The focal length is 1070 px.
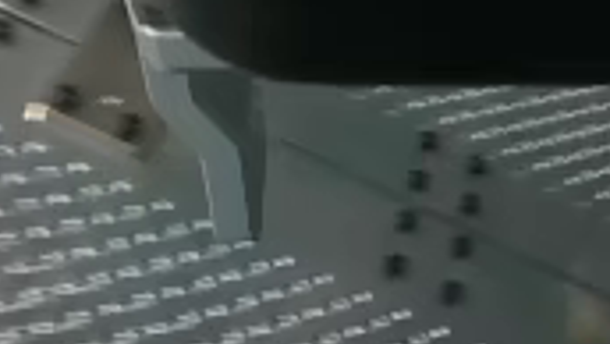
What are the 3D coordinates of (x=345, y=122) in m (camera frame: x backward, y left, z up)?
(-0.554, -0.021, 0.026)

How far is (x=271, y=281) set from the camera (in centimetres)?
47.4

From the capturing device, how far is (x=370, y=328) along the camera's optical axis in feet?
1.572

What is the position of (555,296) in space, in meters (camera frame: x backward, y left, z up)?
(-0.532, -0.125, -0.062)

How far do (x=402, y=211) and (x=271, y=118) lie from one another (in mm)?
80

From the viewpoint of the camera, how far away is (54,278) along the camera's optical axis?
1.429 ft

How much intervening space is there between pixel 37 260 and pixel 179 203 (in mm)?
71

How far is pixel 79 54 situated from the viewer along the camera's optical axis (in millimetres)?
507

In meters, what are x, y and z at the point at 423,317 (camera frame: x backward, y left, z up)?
(-0.493, -0.055, -0.067)

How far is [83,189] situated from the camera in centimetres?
46.8

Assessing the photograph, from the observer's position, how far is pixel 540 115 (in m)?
0.620

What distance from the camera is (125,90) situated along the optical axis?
1.660 ft

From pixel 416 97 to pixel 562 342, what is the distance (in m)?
0.156

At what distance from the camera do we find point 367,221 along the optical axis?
517mm

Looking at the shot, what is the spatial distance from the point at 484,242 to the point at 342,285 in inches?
3.56

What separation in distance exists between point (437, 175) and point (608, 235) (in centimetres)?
10.3

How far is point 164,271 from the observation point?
0.457 meters
